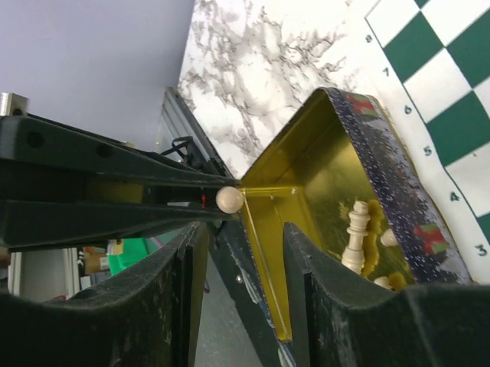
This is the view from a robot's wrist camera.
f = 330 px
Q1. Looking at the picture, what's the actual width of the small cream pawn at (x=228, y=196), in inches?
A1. roughly 0.6 inches

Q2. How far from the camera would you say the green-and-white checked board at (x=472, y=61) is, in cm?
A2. roughly 20.9 centimetres

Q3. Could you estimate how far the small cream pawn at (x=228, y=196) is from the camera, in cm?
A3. roughly 18.2 centimetres

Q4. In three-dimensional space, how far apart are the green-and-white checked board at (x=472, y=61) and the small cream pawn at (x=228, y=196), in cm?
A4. roughly 17.6 centimetres

